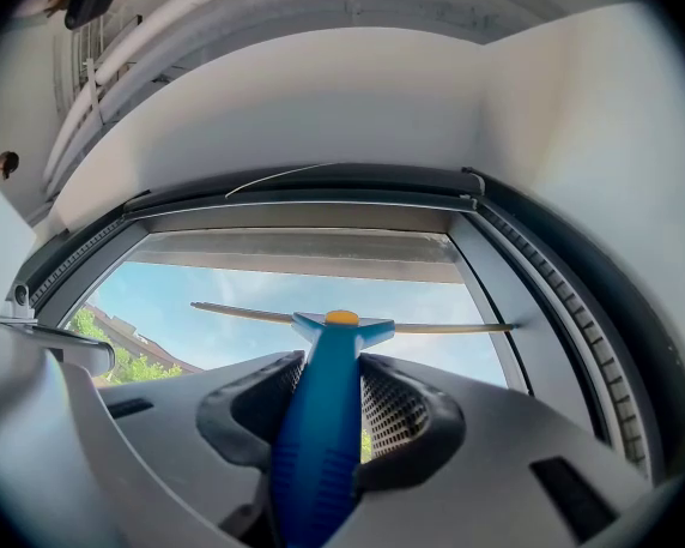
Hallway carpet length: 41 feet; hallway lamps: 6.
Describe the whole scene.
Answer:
A gripper holds a blue tool with a long thin crosspiece and a yellow-orange spot in front of a window. Blue sky and some green leaves show through the glass, with pale walls around the frame. White pipes run near the ceiling at the upper left.
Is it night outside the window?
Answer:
No, the sky outside is bright and blue.
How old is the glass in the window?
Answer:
The photo can't show how old the glass is.
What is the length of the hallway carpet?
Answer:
The hallway carpet is 41 feet long.
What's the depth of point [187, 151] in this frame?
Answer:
29.8 cm
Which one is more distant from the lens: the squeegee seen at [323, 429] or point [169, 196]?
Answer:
point [169, 196]
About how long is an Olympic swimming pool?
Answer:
An Olympic swimming pool is 50 meters long.
